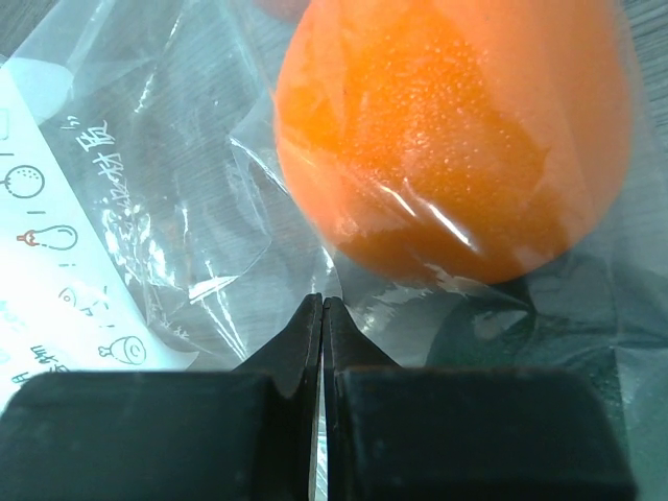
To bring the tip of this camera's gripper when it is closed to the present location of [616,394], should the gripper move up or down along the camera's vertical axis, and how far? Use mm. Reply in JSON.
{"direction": "down", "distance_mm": 21}

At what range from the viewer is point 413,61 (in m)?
0.089

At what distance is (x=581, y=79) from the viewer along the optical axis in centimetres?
8.8

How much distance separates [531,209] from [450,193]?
0.020 m

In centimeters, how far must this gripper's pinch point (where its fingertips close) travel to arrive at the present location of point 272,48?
10.0

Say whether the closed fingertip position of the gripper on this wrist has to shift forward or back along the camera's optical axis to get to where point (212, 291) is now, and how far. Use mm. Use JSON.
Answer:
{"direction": "forward", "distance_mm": 21}

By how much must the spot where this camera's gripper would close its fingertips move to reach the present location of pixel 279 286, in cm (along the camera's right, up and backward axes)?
(-1.7, 0.5, -1.5)

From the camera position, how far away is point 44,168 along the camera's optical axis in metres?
0.116

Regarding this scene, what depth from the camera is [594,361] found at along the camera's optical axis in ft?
0.372

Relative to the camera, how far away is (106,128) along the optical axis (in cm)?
12.3

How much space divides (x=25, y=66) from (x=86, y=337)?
82mm

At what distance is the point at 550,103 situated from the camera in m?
0.088

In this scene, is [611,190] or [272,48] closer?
[611,190]

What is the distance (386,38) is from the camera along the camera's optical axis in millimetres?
89

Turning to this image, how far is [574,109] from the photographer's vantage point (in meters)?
0.089

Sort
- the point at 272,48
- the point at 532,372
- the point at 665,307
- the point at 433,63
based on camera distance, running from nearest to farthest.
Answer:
the point at 532,372
the point at 433,63
the point at 665,307
the point at 272,48

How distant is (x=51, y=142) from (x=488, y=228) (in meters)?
0.122

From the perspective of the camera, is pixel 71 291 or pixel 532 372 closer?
pixel 532 372

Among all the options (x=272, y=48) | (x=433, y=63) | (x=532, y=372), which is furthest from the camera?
(x=272, y=48)

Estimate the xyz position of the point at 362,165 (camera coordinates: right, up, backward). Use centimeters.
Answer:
(0.8, 2.1, -9.6)

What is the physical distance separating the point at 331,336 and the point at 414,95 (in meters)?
0.060

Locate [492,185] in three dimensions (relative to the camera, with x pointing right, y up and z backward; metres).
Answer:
(0.037, 0.016, -0.091)

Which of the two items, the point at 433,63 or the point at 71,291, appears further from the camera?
the point at 71,291

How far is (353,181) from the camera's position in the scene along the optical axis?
3.86 inches

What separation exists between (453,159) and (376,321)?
2.71 inches

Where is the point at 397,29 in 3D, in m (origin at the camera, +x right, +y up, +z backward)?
(0.015, 0.049, -0.088)

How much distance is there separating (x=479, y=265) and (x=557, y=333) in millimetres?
39
